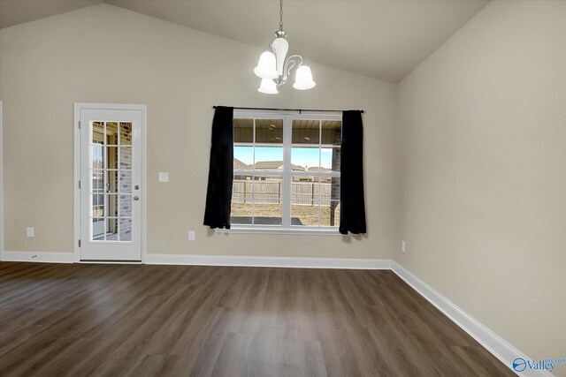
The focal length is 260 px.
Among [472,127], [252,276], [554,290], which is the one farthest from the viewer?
[252,276]

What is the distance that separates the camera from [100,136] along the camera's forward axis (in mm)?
3643

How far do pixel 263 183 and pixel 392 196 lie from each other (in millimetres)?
1795

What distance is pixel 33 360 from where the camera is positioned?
169cm

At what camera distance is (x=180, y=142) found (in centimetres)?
361

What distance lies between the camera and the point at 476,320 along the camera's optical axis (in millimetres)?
2049

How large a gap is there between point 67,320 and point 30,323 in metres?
0.26

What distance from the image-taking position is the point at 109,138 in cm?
365

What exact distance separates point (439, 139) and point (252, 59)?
100 inches

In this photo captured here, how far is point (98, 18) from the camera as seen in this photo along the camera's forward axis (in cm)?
356

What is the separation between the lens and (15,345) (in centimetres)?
184

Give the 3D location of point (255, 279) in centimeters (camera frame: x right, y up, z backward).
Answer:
(-33, -109, -314)

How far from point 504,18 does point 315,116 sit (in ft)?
7.01

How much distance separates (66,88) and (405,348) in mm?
4878

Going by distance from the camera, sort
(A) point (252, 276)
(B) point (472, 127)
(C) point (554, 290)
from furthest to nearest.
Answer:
1. (A) point (252, 276)
2. (B) point (472, 127)
3. (C) point (554, 290)

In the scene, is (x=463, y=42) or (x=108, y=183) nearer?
(x=463, y=42)

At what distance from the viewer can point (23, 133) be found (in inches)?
142

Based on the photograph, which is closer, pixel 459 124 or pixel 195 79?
pixel 459 124

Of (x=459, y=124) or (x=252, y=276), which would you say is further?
(x=252, y=276)

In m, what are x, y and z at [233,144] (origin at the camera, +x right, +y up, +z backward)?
(-0.67, 0.60, -3.54)

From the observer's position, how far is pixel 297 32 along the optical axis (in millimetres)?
2945

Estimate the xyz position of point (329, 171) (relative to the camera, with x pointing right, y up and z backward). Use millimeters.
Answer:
(659, 239, -3732)

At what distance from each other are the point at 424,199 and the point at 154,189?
11.2ft
